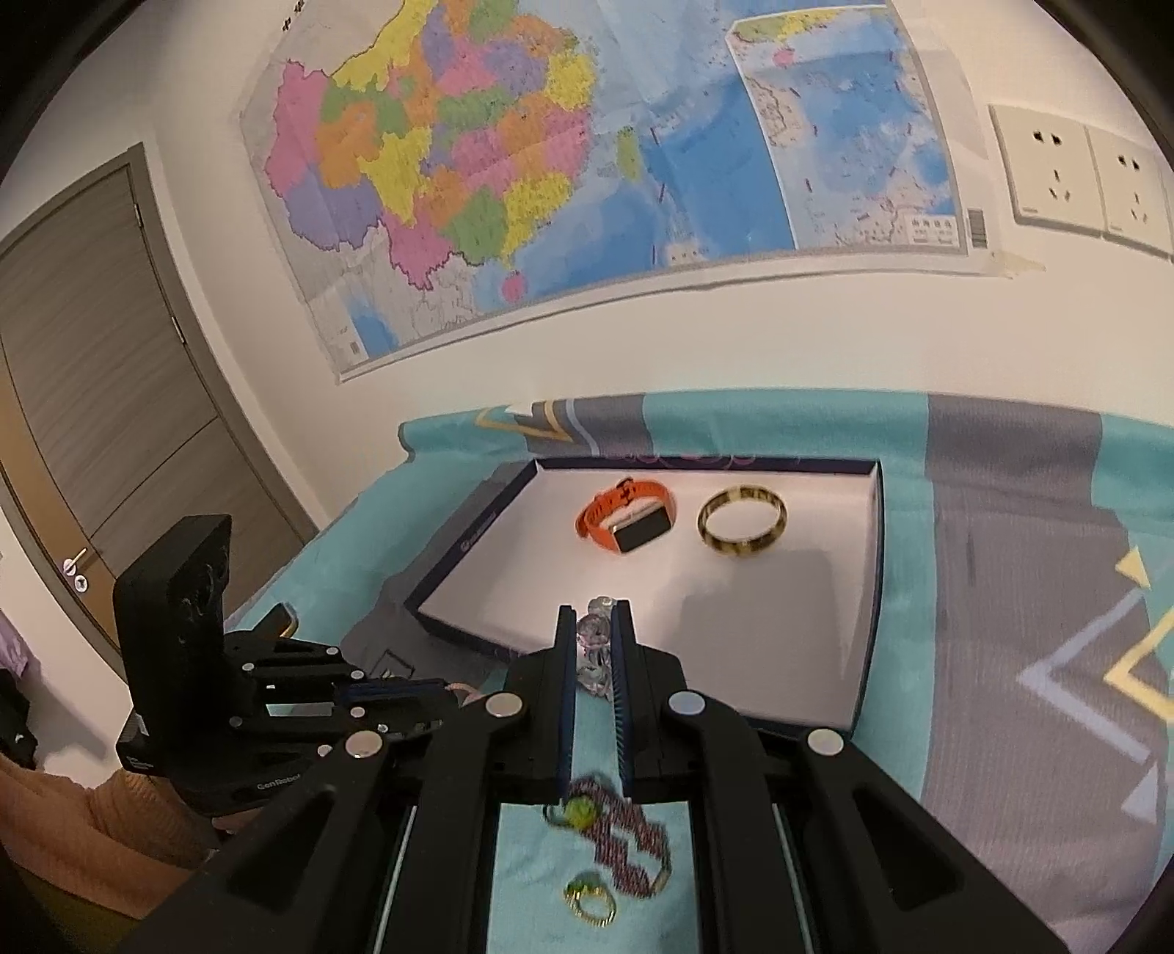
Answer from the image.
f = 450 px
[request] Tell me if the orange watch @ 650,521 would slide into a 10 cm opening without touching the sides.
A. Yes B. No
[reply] A
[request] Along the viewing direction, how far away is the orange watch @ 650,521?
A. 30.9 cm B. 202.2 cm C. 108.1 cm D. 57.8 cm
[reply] A
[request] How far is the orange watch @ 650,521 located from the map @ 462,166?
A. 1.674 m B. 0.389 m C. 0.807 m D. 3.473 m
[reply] B
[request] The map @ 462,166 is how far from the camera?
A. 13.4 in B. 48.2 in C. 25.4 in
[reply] A
